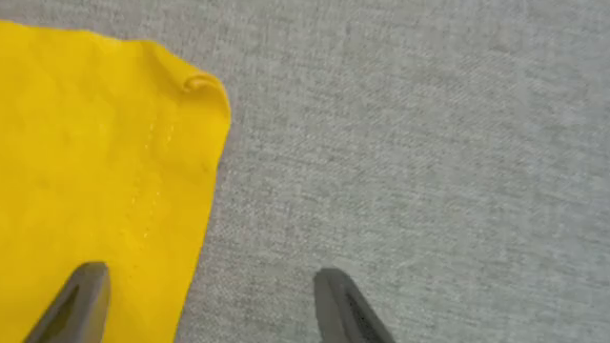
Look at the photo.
<question>From the camera, how far is point x=259, y=117? Answer in centimetres.</question>
<answer>11.6cm</answer>
<question>Between point x=123, y=14 and point x=587, y=52, which is nearer the lens?</question>
<answer>point x=123, y=14</answer>
<question>Camera-to-point x=61, y=82 range? Answer in centimetres.</question>
<answer>10.7cm</answer>
<question>What's the length of the vector from point x=123, y=14 to point x=259, y=117? Answer in centimetres.</question>
<answer>3.9cm</answer>
<question>Which is closest to the camera between point x=463, y=133 and point x=158, y=316?</question>
<answer>point x=158, y=316</answer>
<question>Point x=607, y=197 — depth? Answer in centimetres.</question>
<answer>12.8cm</answer>
